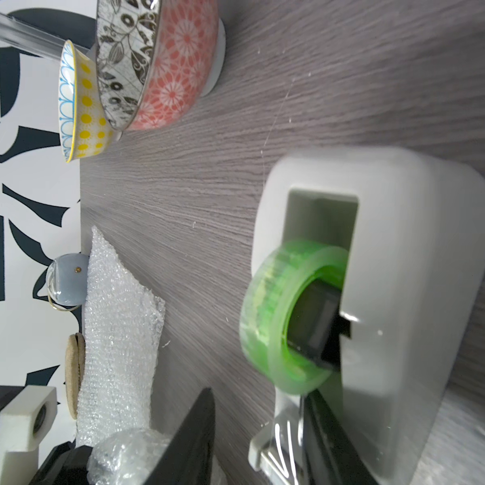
- What move in the plane at right angles to the fingers makes the tool tip face the bowl @ (x=87, y=133) head-on?
- Move the gripper 20 cm left and 6 cm up.
- Left or right: where is the bubble wrap @ (x=123, y=308) relative to the jaws?
- Left, as far as I can tell.
- Guess how far the bowl @ (x=87, y=133) is from the lens.
- Somewhere near 30 cm.
- How far forward until the jaws are level with the bubble wrap @ (x=123, y=308)?
- Around 21 cm forward.
